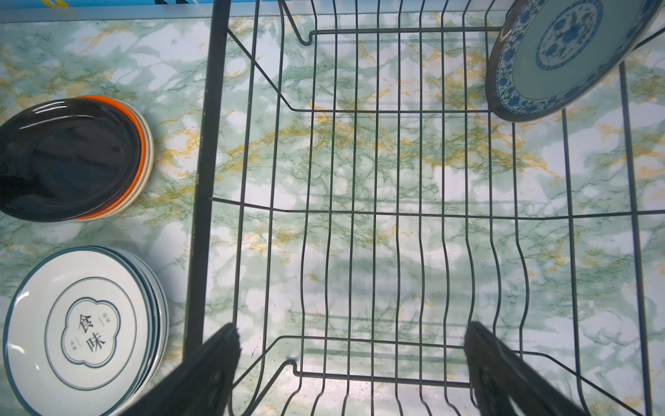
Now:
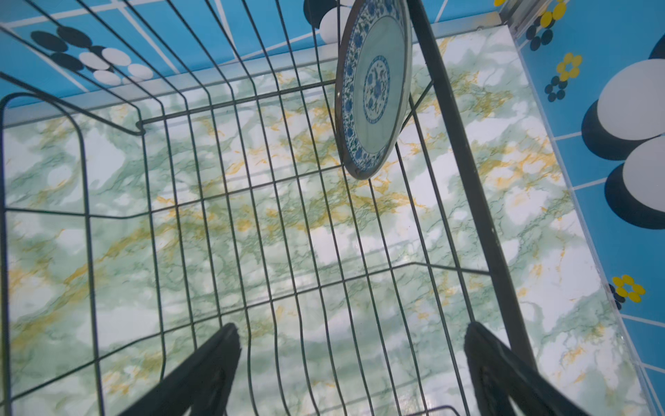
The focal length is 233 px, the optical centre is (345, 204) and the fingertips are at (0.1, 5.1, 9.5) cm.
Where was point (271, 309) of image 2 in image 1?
[389, 224]
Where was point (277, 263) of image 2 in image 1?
[400, 187]
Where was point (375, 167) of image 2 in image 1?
[542, 112]
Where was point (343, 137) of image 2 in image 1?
[493, 85]
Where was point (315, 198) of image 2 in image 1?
[447, 139]
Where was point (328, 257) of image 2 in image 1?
[448, 195]
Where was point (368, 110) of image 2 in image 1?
[544, 57]
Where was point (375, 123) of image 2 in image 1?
[553, 70]
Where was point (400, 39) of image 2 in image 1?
out of view
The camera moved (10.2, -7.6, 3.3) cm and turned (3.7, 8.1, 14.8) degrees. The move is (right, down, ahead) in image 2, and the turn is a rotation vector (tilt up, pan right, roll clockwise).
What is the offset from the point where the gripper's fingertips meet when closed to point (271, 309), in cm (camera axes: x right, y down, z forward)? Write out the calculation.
Match in image 1: (389, 224)
Lens distortion: small
With the camera's turn undone = (389, 224) rotated by (-3.7, -8.1, -14.8) degrees = (362, 231)
Disparity in x = 362 - 271 = 91 px
Pixels from centre = 362 - 345 = 17 px
Depth = (focal length × move right - pixels from centre × move ahead) / disparity = (233 × 10.2 - 17 × 3.3) / 91 = (2376.6 - 56.1) / 91 = 2320.5 / 91 = 25.5 cm
Right of the camera ≈ -8.2 cm
Down from the camera ≈ 10.9 cm
From the fingertips = (right, down, depth) - fingertips = (-8.2, 10.9, 25.5) - (0.1, 5.1, 9.5) = (-8.3, 5.8, 16.0) cm
Between the fingers? no
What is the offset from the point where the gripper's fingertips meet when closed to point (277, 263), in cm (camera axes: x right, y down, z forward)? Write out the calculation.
Match in image 1: (400, 187)
Lens distortion: small
With the camera's turn undone = (400, 187) rotated by (-3.7, -8.1, -14.8) degrees = (362, 193)
Disparity in x = 362 - 277 = 85 px
Pixels from centre = 362 - 345 = 17 px
Depth = (focal length × move right - pixels from centre × move ahead) / disparity = (233 × 10.2 - 17 × 3.3) / 85 = (2376.6 - 56.1) / 85 = 2320.5 / 85 = 27.3 cm
Right of the camera ≈ -8.0 cm
Down from the camera ≈ 6.6 cm
From the fingertips = (right, down, depth) - fingertips = (-8.0, 6.6, 27.3) - (0.1, 5.1, 9.5) = (-8.1, 1.5, 17.8) cm
Between the fingers? no
